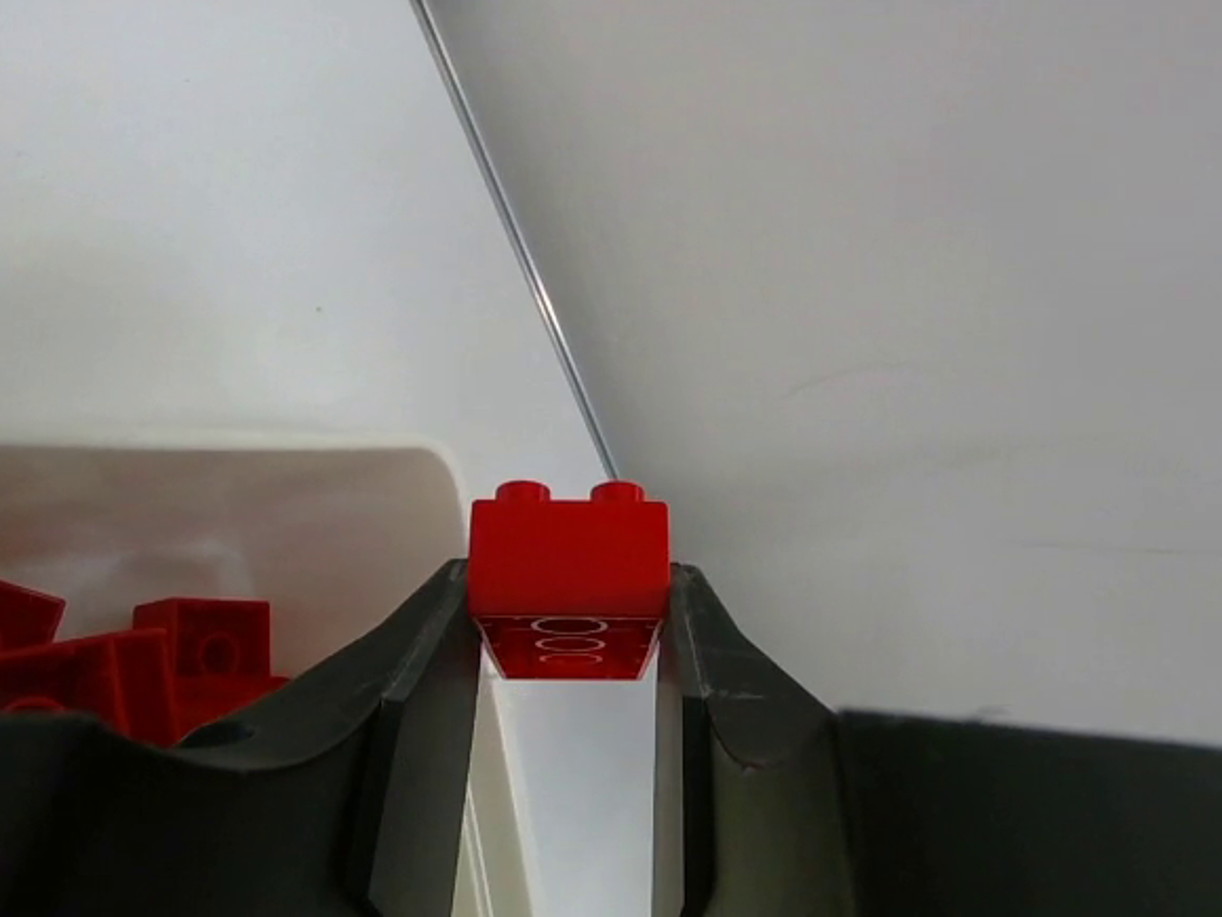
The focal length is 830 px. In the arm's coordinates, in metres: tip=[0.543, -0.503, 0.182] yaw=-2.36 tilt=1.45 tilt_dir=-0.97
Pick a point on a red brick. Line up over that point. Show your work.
Red brick: at (567, 559)
Going straight down, the gripper lands at: (100, 688)
Gap right in the image ≈ -0.016 m (measured parallel to the ground, though from here the point appears right of the landing spot)
Gap up in the image ≈ -0.003 m
Image right, in the arm's axes = (cos(yaw), sin(yaw)) = (cos(-2.36), sin(-2.36)) = (-0.710, -0.704)
Image up, in the arm's axes = (-sin(yaw), cos(yaw)) = (0.704, -0.710)
Move = gap right × image right + gap up × image up = -0.016 × (-0.710, -0.704) + (-0.003) × (0.704, -0.710) = (0.009, 0.013) m
New position = tip + move = (0.543, -0.503) + (0.009, 0.013) = (0.552, -0.490) m
Length of the move = √(0.009² + 0.013²) = 0.016 m
Lined up to begin with (within 0.02 m)? 0.016 < 0.02, so yes
